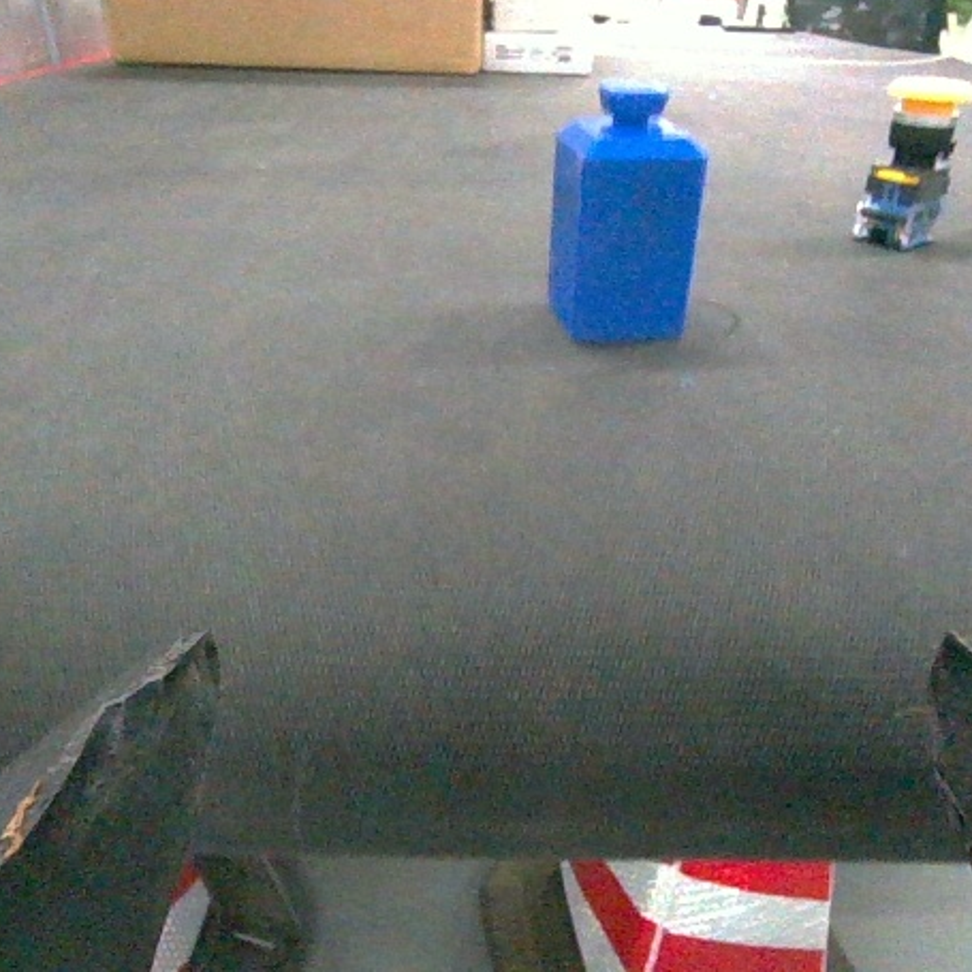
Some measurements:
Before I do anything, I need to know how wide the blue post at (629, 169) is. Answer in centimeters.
5.4 cm.

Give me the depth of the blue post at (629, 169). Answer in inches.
11.8 in.

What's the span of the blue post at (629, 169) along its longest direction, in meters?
0.092 m.

